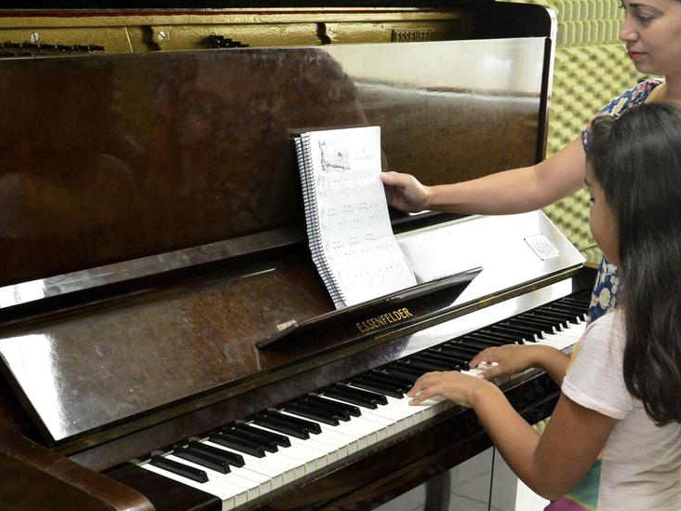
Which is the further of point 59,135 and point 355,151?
point 355,151

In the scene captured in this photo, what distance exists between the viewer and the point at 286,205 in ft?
7.89

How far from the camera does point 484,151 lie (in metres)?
2.96

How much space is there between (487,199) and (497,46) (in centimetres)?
41

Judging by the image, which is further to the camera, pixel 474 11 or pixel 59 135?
pixel 474 11

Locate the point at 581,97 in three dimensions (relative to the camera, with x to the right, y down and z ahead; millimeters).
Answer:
(889, -582, 4453)

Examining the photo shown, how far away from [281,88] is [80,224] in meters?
0.54

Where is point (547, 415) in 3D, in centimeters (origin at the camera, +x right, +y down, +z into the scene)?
(43, 33, 250)

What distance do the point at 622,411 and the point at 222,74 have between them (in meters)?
0.93

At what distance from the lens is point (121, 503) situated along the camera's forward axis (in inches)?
63.9

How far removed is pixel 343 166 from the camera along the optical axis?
8.07 feet

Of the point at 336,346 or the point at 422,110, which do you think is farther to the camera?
the point at 422,110

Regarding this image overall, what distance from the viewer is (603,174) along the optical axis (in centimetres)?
189

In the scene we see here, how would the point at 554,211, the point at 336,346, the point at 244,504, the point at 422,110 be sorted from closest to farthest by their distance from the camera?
the point at 244,504
the point at 336,346
the point at 422,110
the point at 554,211

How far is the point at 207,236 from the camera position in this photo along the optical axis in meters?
2.26

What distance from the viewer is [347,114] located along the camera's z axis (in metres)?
2.50

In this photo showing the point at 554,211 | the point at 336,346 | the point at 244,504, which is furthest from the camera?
the point at 554,211

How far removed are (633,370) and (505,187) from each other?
0.98 metres

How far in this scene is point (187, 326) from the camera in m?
2.12

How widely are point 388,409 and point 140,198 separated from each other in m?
0.58

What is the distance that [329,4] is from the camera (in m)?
2.77

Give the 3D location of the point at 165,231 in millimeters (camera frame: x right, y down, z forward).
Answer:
(-317, -44, 2162)

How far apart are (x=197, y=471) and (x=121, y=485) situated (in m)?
0.20
